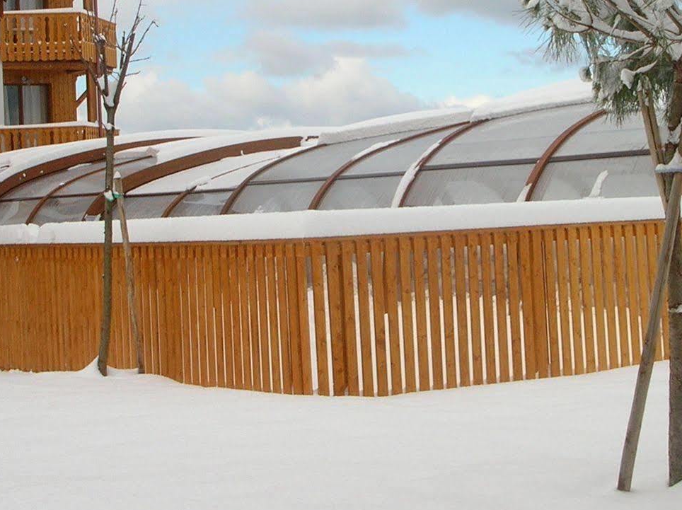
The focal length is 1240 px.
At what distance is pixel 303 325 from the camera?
8882mm

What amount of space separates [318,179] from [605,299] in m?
5.09

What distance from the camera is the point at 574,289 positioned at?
9495 millimetres

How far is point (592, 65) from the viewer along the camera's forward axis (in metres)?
5.86

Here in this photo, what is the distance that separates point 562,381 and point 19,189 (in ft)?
37.2

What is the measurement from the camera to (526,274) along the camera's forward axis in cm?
934

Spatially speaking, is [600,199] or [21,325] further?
[21,325]

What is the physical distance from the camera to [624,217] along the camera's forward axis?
9820 millimetres

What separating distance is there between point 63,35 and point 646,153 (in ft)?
66.1

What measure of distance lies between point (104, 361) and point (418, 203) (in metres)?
3.44

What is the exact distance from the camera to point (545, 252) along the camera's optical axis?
943cm

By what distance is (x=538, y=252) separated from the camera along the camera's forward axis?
9.40 metres

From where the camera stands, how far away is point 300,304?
29.1 feet

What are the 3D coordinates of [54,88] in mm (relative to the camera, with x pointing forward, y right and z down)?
(30128, -6887, -4012)

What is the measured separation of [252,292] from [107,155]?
257 centimetres

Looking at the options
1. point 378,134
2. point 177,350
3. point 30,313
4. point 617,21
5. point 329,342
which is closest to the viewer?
point 617,21

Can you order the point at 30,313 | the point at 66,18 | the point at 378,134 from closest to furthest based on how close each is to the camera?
1. the point at 30,313
2. the point at 378,134
3. the point at 66,18

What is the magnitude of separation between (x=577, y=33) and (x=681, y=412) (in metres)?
1.80

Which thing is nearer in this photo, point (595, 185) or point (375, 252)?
point (375, 252)

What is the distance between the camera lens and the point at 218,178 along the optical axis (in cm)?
1563

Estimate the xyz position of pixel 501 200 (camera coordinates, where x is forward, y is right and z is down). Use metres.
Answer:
(12.04, 1.57, -0.53)

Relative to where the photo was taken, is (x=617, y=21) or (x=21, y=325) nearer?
(x=617, y=21)

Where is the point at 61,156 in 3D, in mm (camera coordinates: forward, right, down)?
(18763, -4154, -1478)
